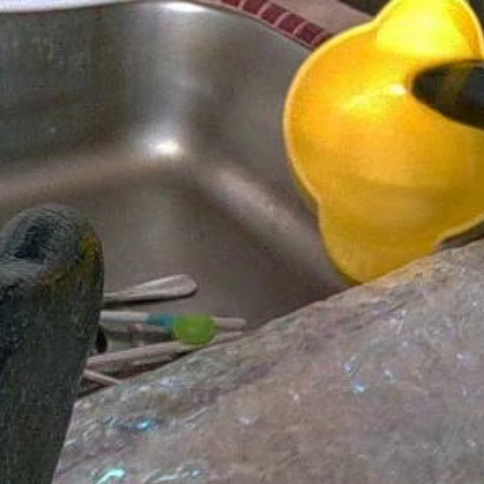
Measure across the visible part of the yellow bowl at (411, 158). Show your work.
Real size ≈ 10.8 cm
Edges: (354, 28), (447, 237)
Size in the image = √((447 − 354)² + (237 − 28)²) = 229 px
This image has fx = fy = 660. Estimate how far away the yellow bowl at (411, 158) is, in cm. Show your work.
Depth = focal length × real size ÷ size in the image = 660 × 10.8 ÷ 229 = 31.1 cm
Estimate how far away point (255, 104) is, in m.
0.49
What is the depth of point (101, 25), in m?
0.45
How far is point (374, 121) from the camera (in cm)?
32.6
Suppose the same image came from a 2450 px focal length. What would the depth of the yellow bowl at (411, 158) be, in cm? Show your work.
Depth = focal length × real size ÷ size in the image = 2450 × 10.8 ÷ 229 = 115.5 cm
